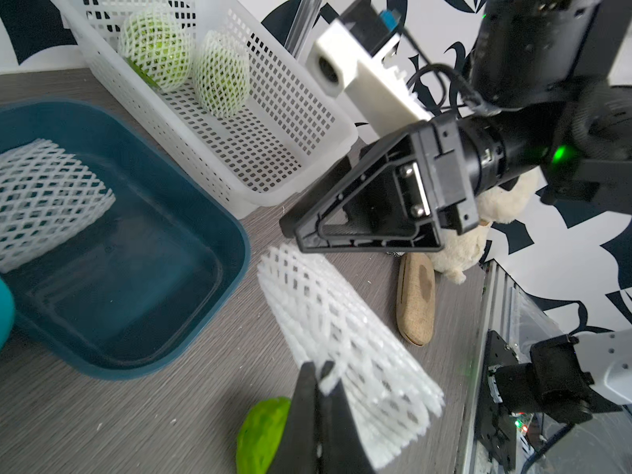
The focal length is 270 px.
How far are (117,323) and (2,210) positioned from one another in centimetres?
12.0

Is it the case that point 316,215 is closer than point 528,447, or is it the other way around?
point 316,215

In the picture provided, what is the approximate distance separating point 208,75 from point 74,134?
0.606 ft

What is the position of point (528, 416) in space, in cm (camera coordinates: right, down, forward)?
(36.3, 28.8, 46.6)

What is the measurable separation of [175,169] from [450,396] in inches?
18.80

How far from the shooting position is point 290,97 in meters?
0.444

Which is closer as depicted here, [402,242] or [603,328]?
[402,242]

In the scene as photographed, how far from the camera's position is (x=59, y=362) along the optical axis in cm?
21.7

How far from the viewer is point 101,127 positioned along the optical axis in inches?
10.67

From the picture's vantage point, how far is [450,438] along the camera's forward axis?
1.236 ft

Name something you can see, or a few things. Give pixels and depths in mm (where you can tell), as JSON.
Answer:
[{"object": "tub", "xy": [173, 247], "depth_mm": 299}, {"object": "white foam net", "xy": [341, 328]}]

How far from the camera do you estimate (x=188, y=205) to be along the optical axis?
0.293 metres

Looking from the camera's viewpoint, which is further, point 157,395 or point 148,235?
point 148,235

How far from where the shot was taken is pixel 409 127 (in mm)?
137

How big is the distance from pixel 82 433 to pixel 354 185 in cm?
27.0

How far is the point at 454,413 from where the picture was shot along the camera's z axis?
40.0cm

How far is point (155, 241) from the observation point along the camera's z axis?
292 mm

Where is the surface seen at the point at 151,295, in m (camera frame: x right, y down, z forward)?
(-0.167, 0.055, 0.269)
